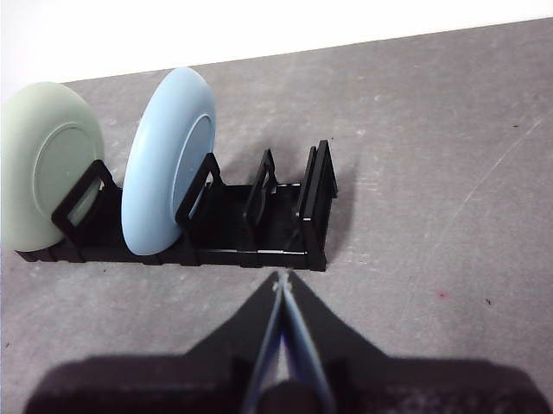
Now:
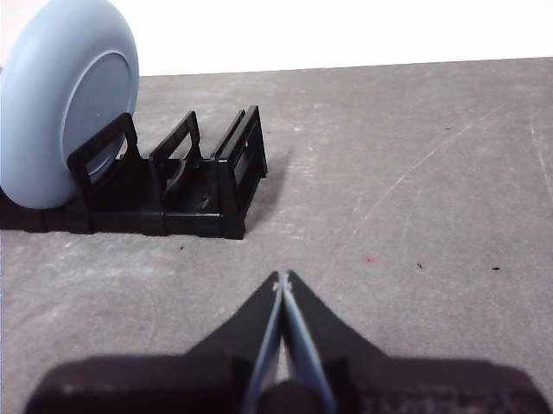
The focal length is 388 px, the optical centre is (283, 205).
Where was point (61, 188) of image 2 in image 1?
[171, 235]
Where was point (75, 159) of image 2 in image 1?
[181, 214]
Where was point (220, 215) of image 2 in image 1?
[305, 252]
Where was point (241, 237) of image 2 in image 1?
[324, 269]
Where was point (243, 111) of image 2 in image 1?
[314, 148]
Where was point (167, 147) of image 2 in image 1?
[254, 198]
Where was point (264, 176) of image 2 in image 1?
[335, 196]
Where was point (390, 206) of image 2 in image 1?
[459, 232]
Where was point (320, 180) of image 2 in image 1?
[389, 200]
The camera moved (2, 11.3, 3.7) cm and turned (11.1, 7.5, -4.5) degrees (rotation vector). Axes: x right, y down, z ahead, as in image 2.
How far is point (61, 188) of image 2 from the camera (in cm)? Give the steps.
Match in image 1: (171, 235)
Lens distortion: small
Without the rotation = (171, 235) rotated by (-11.1, -7.5, 4.5) degrees = (103, 304)
Shift in y = 304 - 188 = 116 px
Pixels from centre = 304 - 205 = 99 px
Depth = (focal length · move down - pixels from centre · move ahead) / shift = (388 · 11.3 - 99 · 3.7) / 116 = (4384.4 - 366.3) / 116 = 4018.1 / 116 = 34.6 cm
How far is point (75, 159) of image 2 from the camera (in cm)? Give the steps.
Match in image 1: (181, 214)
Lens distortion: small
Without the rotation = (181, 214) rotated by (-11.1, -7.5, 4.5) degrees = (118, 282)
Shift in y = 282 - 159 = 123 px
Pixels from centre = 282 - 205 = 77 px
Depth = (focal length · move down - pixels from centre · move ahead) / shift = (388 · 11.3 - 77 · 3.7) / 123 = (4384.4 - 284.9) / 123 = 4099.5 / 123 = 33.3 cm
